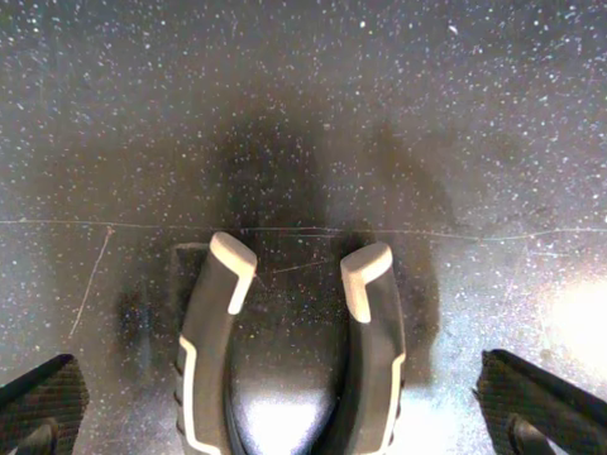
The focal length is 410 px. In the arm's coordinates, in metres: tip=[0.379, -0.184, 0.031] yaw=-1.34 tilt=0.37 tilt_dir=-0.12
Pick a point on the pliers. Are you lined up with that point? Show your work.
Pliers: at (358, 434)
Spot straight below the gripper: (269, 351)
Offset right in the image ≈ 0.021 m
Offset up in the image ≈ -0.016 m
Image right, in the arm's axes = (cos(yaw), sin(yaw)) = (cos(-1.34), sin(-1.34)) = (0.229, -0.973)
Image up, in the arm's axes = (-sin(yaw), cos(yaw)) = (0.973, 0.229)
Move = offset right * image right + offset up * image up = 0.021 * (0.229, -0.973) + (-0.016) * (0.973, 0.229) = (-0.011, -0.024) m
Target = tip + move = (0.379, -0.184) + (-0.011, -0.024) = (0.368, -0.208) m
Distance to move = sqrt((-0.011)^2 + (-0.024)^2) = 0.026 m
Lined up (within 0.02 m)? 0.026 >= 0.02, so no
